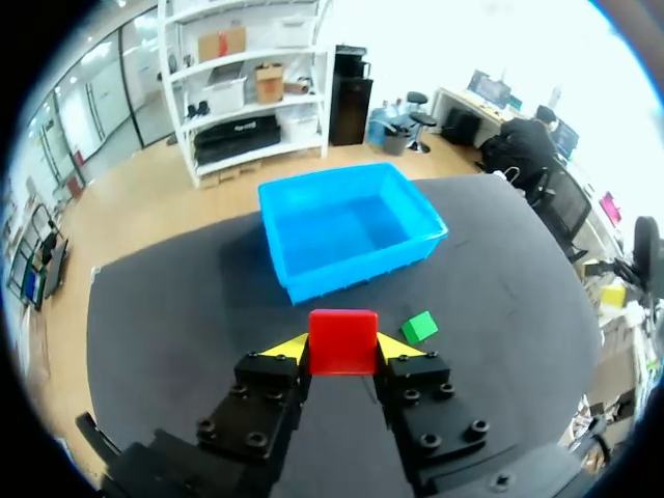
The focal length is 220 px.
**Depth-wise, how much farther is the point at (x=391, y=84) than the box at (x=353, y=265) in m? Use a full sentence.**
The point at (x=391, y=84) sits deeper in the scene than the box at (x=353, y=265), by 1.427 meters.

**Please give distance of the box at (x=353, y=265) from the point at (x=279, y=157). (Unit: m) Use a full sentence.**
The box at (x=353, y=265) and the point at (x=279, y=157) are 1.790 meters apart.

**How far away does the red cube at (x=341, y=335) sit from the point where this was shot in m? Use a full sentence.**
From the lens, the red cube at (x=341, y=335) is about 0.098 meters away.

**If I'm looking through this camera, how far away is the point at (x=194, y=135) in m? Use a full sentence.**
The distance between the lens and the point at (x=194, y=135) is 1.308 meters.

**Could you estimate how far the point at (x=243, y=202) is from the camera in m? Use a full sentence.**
As far as I can tell, the point at (x=243, y=202) is 1.374 meters from the camera.

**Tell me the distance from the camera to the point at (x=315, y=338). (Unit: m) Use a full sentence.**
In camera coordinates, the point at (x=315, y=338) has a depth of 0.098 meters.

